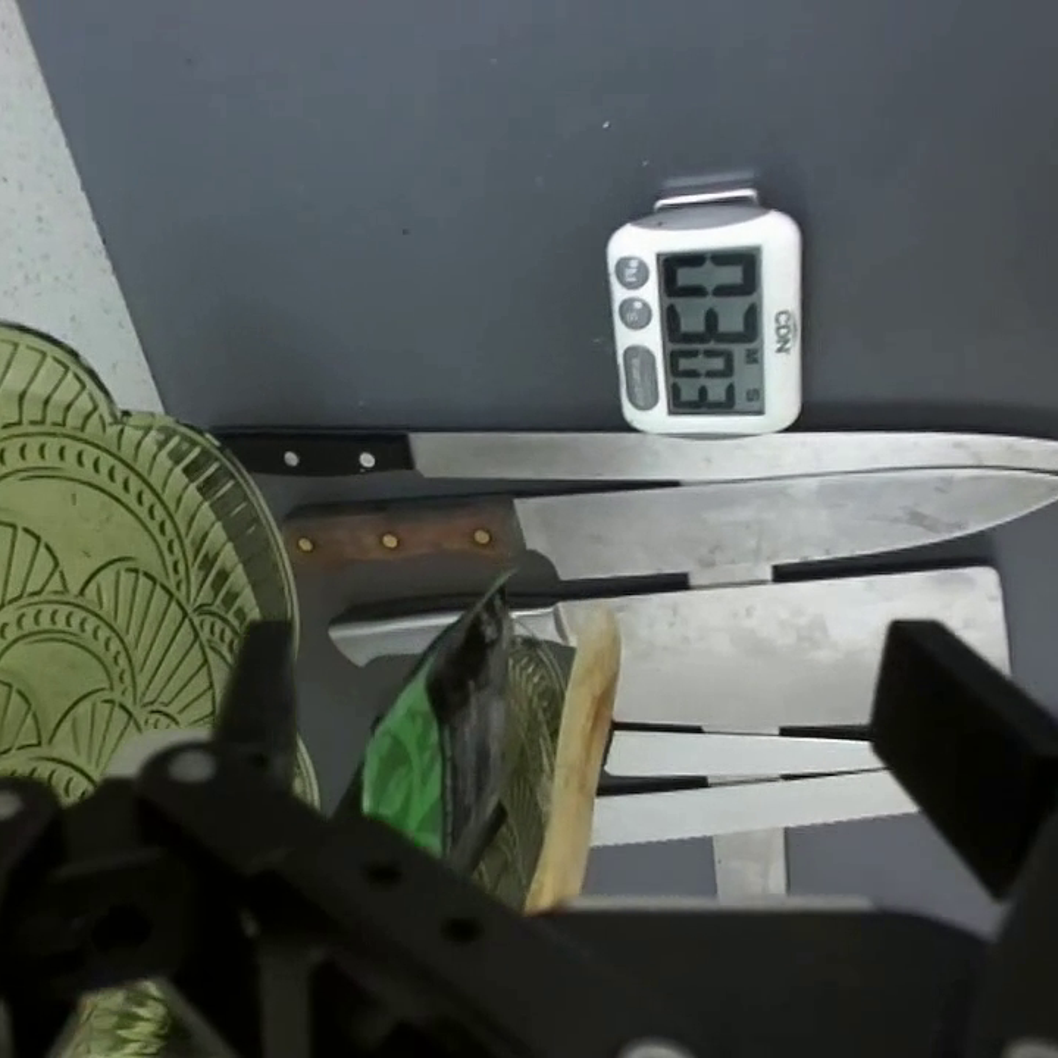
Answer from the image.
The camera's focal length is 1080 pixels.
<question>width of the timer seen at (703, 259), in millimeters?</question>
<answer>61 mm</answer>
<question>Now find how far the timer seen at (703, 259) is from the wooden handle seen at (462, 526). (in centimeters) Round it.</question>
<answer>16 cm</answer>
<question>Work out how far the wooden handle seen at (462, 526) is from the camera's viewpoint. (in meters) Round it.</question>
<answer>0.47 m</answer>
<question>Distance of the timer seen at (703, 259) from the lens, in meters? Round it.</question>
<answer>0.36 m</answer>
